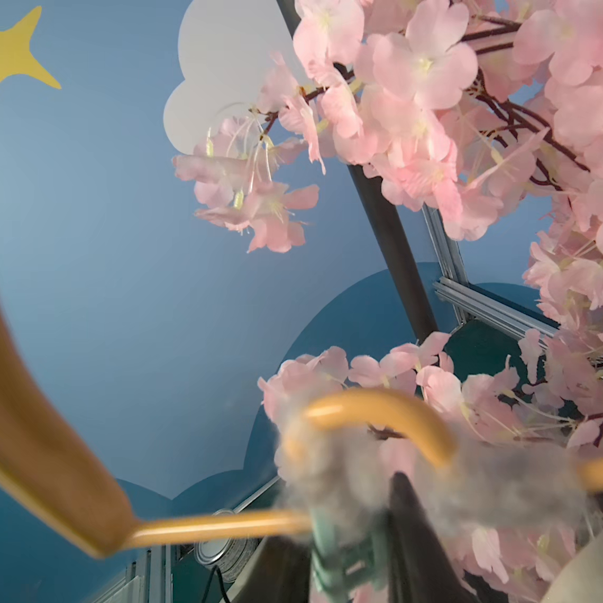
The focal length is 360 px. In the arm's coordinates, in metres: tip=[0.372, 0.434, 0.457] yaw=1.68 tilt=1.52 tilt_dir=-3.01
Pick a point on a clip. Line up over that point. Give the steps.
Clip: at (342, 560)
Going straight down, the gripper lands at: (345, 501)
Gap right in the image ≈ 0.003 m
Gap up in the image ≈ -0.018 m
Image right, in the arm's axes = (cos(yaw), sin(yaw)) = (cos(1.68), sin(1.68)) = (-0.109, 0.994)
Image up, in the arm's axes = (-sin(yaw), cos(yaw)) = (-0.994, -0.109)
Move = gap right × image right + gap up × image up = 0.003 × (-0.109, 0.994) + (-0.018) × (-0.994, -0.109) = (0.018, 0.005) m
Goal = tip + move = (0.372, 0.434) + (0.018, 0.005) = (0.390, 0.439) m
Length of the move = √(0.018² + 0.005²) = 0.019 m
Lined up already (within 0.02 m)? 0.019 < 0.02, so yes
